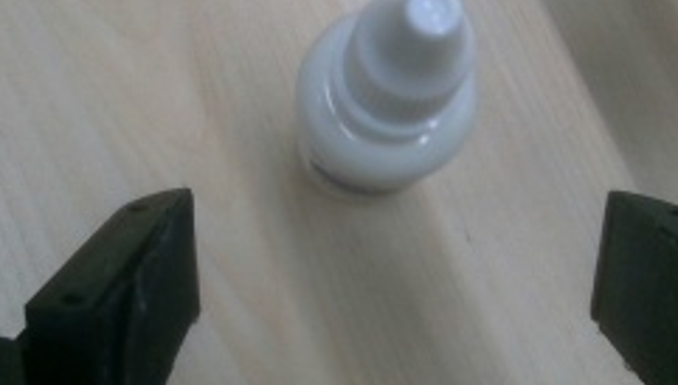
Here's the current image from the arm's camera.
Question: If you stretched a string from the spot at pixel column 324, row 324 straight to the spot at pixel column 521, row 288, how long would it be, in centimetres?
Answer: 5.0

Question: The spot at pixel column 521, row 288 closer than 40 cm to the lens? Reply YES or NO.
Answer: YES

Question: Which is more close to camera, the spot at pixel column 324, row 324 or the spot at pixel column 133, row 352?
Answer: spot at pixel column 133, row 352

